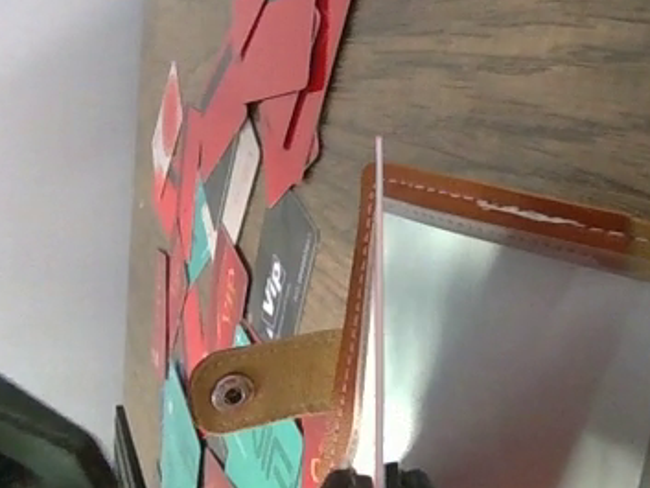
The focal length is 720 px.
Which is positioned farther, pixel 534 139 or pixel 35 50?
pixel 35 50

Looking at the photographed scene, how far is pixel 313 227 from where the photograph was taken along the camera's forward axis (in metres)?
0.240

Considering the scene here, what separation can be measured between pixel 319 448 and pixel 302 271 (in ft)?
0.195

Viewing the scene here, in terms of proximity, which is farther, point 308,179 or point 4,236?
point 4,236

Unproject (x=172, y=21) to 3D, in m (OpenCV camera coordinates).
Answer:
(-0.103, -0.150, 0.491)

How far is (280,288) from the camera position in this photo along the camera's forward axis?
10.68 inches

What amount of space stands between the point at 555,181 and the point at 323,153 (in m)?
0.116

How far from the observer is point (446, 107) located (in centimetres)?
16.5

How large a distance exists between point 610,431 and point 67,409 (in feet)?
2.375

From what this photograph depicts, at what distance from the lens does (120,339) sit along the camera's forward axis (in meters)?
0.742

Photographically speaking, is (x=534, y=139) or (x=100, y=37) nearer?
(x=534, y=139)

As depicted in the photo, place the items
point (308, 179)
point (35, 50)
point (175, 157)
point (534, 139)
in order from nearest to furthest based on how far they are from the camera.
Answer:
point (534, 139)
point (308, 179)
point (175, 157)
point (35, 50)

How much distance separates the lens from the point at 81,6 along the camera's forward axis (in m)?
0.648

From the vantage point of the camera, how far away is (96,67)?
665 mm

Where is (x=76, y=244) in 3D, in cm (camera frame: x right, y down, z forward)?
(-23.7, 0.0, 70.0)

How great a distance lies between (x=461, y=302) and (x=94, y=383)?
0.680 meters

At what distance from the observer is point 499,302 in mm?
123

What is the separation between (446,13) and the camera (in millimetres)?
166

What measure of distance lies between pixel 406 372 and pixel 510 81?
6.2 cm

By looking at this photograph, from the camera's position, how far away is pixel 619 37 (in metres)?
0.116

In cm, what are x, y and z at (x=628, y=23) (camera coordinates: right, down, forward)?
(4.9, -3.6, 11.3)

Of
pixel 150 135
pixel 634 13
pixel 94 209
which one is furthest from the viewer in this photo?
pixel 94 209

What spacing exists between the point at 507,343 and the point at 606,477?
0.027m
